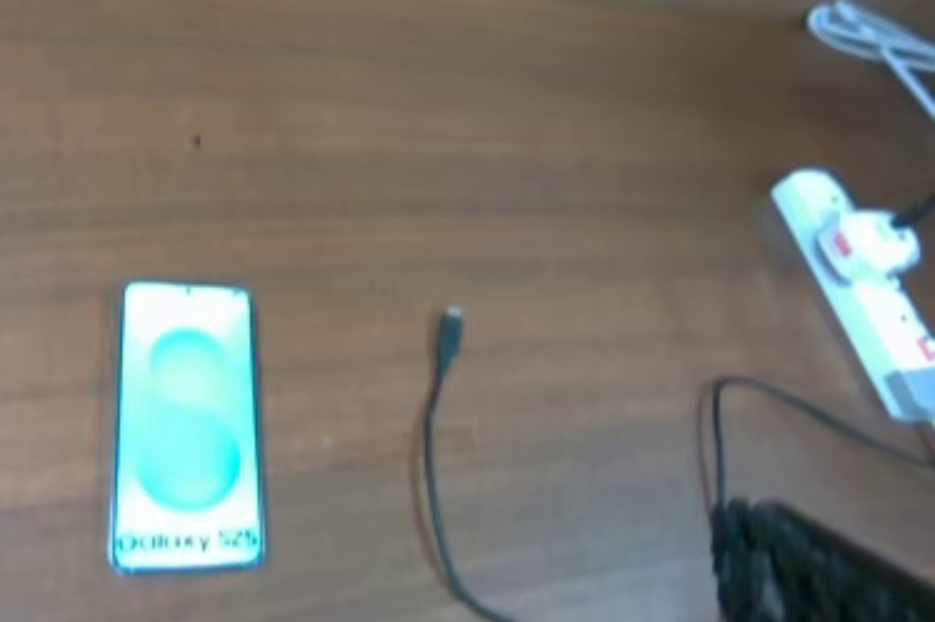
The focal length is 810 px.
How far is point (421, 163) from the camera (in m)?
0.552
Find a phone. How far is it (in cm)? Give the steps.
Position in the image: (186, 485)
Edges: (186, 283), (186, 568)
Apparent size = 568 − 283 = 285 px
Actual size ≈ 14.5 cm
Distance from the camera = focal length × actual size ÷ apparent size = 810 × 14.5 ÷ 285 = 41.2 cm
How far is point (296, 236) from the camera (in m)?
0.488
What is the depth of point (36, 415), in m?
0.385
